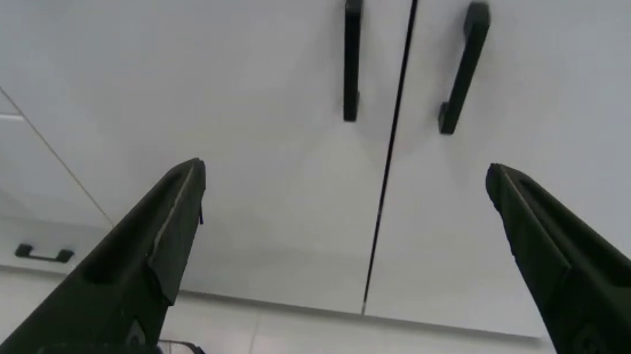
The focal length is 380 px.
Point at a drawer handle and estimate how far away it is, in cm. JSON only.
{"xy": [478, 10], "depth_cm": 24.4}
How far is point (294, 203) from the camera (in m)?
0.45
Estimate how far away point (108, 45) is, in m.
0.30
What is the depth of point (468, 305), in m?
0.59
